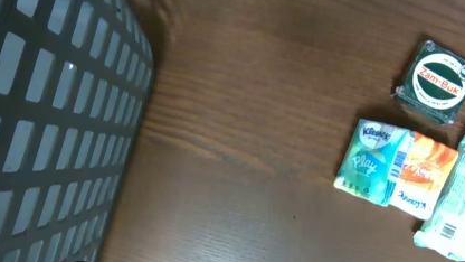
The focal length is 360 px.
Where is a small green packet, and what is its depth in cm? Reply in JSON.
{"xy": [439, 80], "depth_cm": 35.8}
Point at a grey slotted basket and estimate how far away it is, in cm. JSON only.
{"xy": [12, 189], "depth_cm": 18.8}
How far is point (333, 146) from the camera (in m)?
0.383
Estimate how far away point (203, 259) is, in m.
0.381
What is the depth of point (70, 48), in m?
0.206
